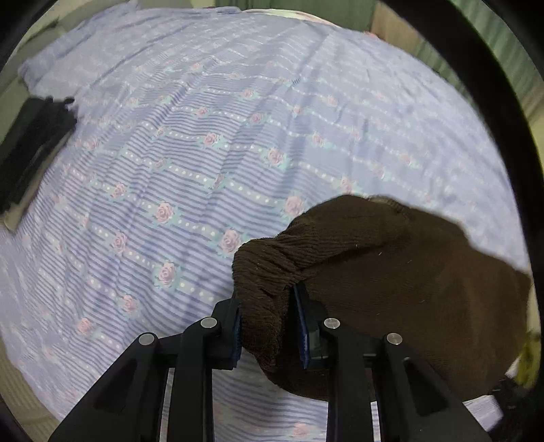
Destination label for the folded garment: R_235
Determine the additional camera distance of the spot at column 409, row 111 over the spot at column 390, row 250. In inches, please.
By about 7 in.
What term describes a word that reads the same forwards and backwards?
A palindrome
How far does the camera sit from the brown pants @ column 391, row 279 in inches?
Roughly 7 in from the viewpoint.
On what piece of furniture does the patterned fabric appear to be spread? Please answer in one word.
Bed
Work out how far the spot at column 375, row 297 is from the spot at column 158, row 257. In inches, please.
Looks like 9 in.
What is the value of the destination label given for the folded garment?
The destination label for the folded garment is R_235.
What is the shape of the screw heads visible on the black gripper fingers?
The screw heads are round.
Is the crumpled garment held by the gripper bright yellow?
No, the crumpled garment is dark brown.
Between the spot at column 328, row 77 and the bed @ column 204, row 136, which is further from where the shot was taken?
The spot at column 328, row 77 is farther.
